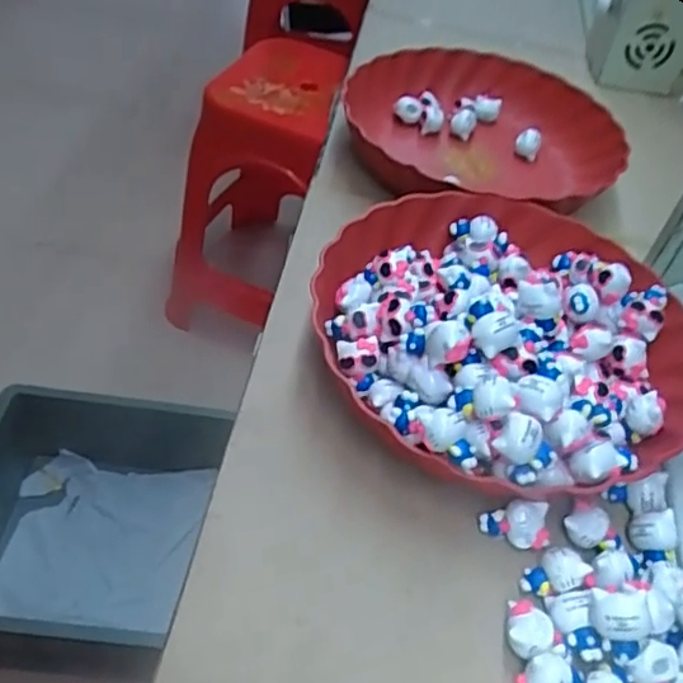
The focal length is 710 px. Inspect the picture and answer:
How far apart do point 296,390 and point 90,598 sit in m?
0.753

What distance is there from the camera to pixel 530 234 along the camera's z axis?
52.0 cm

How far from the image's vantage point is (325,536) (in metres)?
0.376

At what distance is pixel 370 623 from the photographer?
0.347 m

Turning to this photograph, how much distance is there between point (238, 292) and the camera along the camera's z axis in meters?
1.411

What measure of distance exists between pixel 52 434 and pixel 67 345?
1.609 feet

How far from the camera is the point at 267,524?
1.228 feet

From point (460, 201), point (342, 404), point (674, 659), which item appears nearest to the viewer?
point (674, 659)

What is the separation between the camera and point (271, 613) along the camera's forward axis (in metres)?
0.342

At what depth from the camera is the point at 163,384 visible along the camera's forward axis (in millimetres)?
1510

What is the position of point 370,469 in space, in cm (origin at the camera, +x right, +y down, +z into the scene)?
(1.7, 7.4, 41.4)

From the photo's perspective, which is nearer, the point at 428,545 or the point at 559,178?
the point at 428,545

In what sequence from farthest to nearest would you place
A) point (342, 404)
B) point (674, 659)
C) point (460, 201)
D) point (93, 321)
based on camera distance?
point (93, 321) → point (460, 201) → point (342, 404) → point (674, 659)

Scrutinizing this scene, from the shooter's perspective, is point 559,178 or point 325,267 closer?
point 325,267

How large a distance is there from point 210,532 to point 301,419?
0.091 metres

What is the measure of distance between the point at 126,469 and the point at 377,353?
82.5cm

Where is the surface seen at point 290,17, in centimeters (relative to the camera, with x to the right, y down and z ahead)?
(-13.0, -81.8, 179.2)

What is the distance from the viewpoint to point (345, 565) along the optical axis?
1.199 feet

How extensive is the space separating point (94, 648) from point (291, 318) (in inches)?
23.17

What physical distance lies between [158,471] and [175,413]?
111 millimetres

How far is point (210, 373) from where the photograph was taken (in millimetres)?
1490

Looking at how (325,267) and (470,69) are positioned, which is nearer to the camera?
(325,267)

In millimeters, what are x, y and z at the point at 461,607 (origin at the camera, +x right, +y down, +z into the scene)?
(60, 134, 358)
